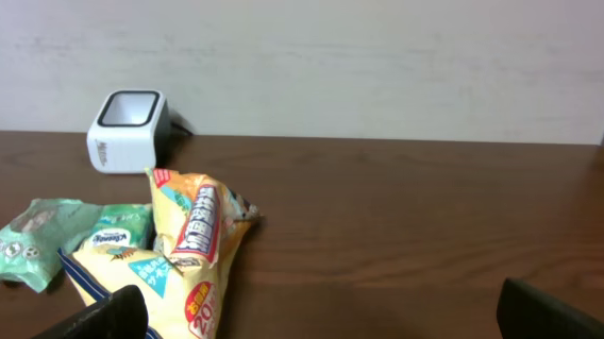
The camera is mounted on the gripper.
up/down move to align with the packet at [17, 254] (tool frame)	0.10m down
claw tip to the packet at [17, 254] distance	0.32m
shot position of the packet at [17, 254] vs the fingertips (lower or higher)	higher
